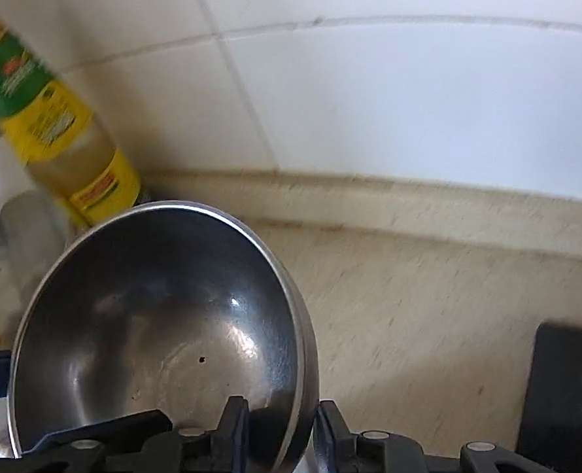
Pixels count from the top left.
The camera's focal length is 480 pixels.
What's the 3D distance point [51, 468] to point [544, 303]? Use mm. 308 mm
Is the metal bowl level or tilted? Tilted on its side
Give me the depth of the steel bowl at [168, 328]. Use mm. 168 mm
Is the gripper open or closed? The gripper looks closed on the rim of the bowl.
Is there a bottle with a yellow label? Yes, there is a bottle with a yellow label at the upper left.
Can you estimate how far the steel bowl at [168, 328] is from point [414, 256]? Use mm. 227 mm
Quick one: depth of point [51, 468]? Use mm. 74 mm
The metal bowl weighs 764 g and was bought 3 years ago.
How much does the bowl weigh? 764 g
